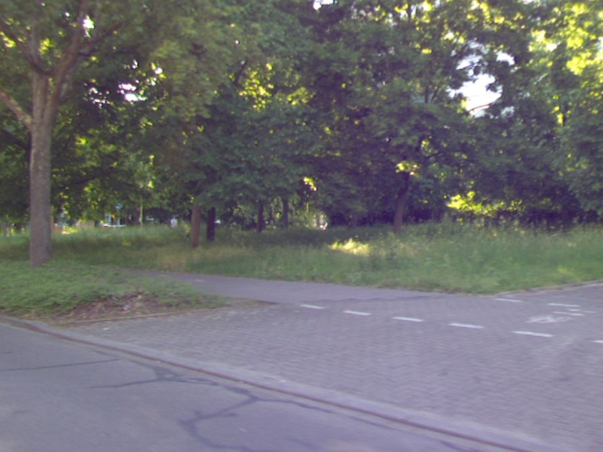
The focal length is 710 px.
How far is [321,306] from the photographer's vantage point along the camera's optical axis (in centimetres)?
1131

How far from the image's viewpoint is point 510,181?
66.9 ft

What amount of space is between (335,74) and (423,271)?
6900 mm

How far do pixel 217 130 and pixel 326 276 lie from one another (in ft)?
23.6

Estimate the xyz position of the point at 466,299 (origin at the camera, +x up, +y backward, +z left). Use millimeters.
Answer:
(-1190, -11564, -2737)

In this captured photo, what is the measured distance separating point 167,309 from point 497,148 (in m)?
12.0

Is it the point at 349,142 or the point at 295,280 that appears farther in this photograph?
the point at 349,142

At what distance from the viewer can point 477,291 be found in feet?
39.1

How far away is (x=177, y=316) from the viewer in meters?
11.4

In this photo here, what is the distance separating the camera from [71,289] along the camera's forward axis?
13059mm

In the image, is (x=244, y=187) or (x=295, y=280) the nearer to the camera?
(x=295, y=280)

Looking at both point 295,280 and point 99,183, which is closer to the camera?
point 295,280

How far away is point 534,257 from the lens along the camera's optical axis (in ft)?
52.5

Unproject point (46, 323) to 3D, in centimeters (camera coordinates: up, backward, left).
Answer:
(-145, -1174, 385)

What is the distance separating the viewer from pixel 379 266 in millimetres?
15391

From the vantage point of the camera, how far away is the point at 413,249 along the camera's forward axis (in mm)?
18198

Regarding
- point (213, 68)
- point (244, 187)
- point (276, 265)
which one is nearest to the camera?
point (213, 68)

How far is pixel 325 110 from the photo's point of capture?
2061cm

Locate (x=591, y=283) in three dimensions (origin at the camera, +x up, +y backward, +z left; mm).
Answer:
(-1102, -13295, -5659)

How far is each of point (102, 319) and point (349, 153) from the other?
9.83 m

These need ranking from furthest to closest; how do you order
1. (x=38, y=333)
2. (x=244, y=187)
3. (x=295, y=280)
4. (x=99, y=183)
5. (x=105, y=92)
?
(x=99, y=183) > (x=105, y=92) > (x=244, y=187) > (x=295, y=280) > (x=38, y=333)

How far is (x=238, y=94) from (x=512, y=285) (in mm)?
10793

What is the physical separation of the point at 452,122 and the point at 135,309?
11269 millimetres
